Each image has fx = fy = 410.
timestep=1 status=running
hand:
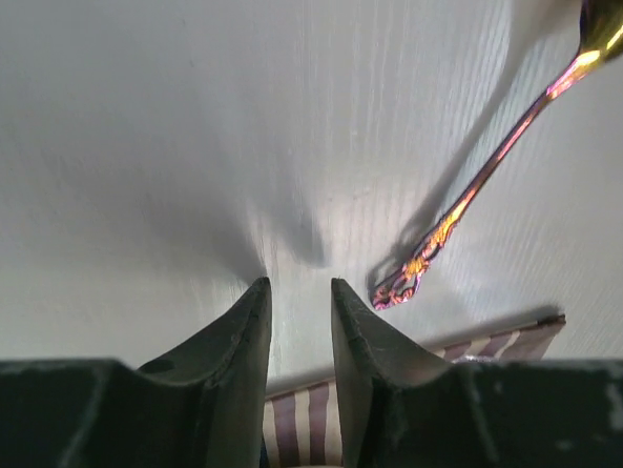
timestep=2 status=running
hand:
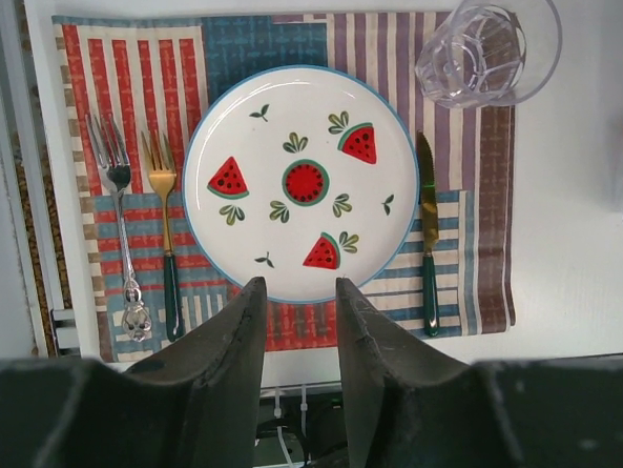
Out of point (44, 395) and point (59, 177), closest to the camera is point (44, 395).
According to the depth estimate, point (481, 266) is 16.0 inches from the camera.
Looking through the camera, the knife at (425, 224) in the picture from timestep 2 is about 15.3 inches away.
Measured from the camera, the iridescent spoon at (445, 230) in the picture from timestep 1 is 6.2 inches away.
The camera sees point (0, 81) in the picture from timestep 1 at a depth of 3.5 inches.
